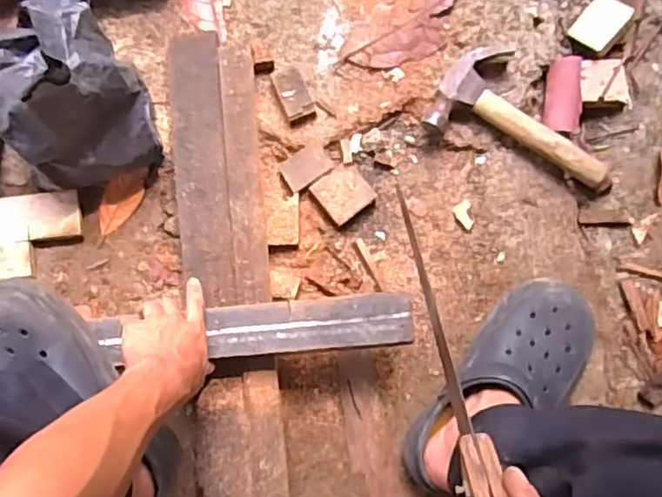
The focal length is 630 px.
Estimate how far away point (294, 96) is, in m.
0.746
